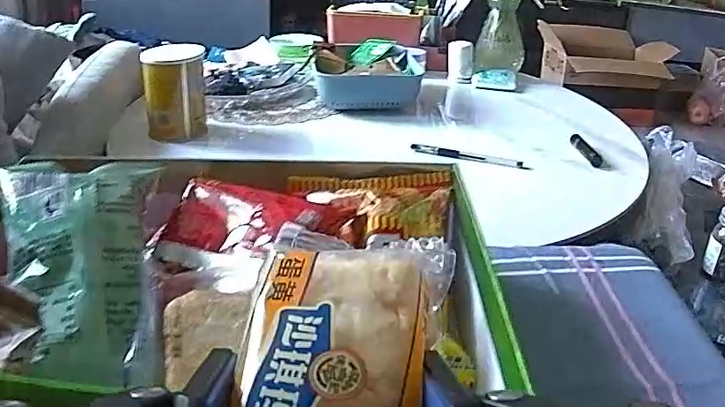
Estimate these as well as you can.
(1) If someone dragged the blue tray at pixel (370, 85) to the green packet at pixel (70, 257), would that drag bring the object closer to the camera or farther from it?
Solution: closer
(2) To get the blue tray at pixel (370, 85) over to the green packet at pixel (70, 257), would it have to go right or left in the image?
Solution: left
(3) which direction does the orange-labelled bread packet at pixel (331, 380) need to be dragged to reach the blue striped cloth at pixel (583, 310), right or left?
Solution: right
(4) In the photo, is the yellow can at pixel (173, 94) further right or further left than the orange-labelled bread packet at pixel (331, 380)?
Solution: left
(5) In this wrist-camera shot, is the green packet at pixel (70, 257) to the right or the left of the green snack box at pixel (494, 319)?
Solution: left
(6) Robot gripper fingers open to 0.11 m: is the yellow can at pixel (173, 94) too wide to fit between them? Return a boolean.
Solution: false
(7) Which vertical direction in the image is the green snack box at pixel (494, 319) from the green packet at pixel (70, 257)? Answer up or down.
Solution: down
